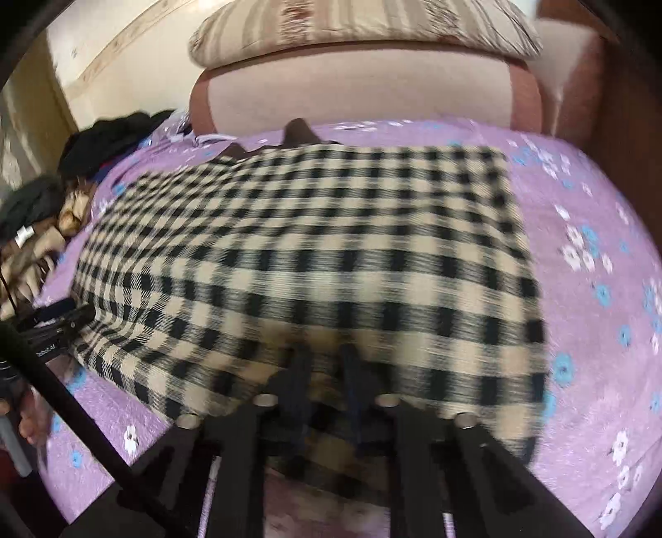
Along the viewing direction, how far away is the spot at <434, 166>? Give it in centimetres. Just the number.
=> 19.2
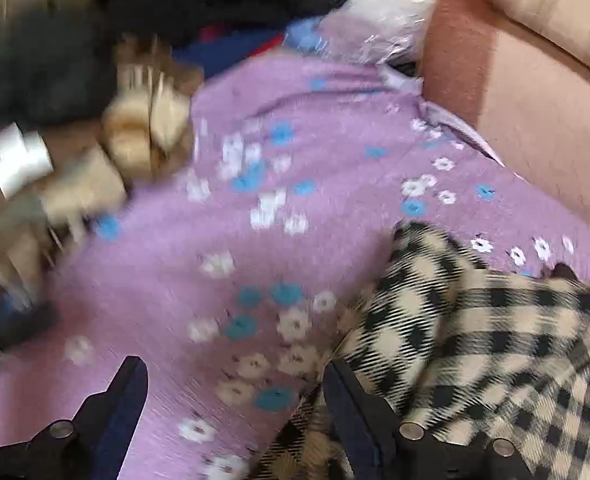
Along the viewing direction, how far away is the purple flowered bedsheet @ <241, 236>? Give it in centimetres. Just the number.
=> 29.6
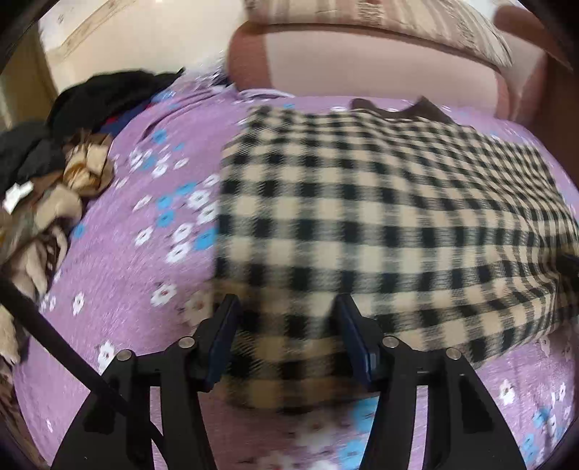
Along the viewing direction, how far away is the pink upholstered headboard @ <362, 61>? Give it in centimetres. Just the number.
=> 33.8
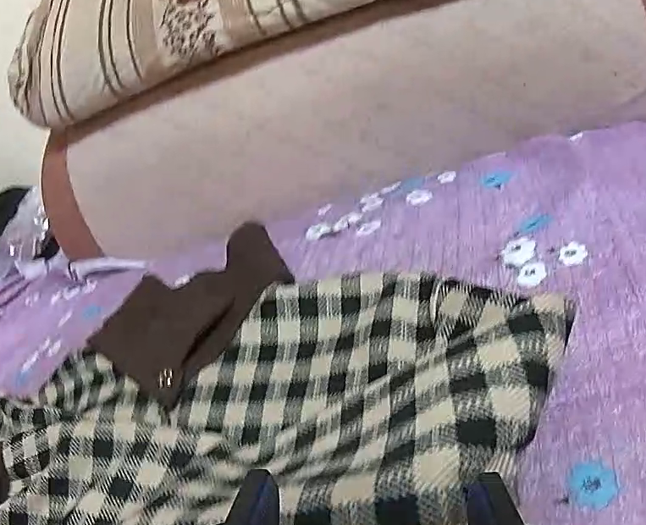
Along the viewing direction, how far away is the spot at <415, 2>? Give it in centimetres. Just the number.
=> 42.2
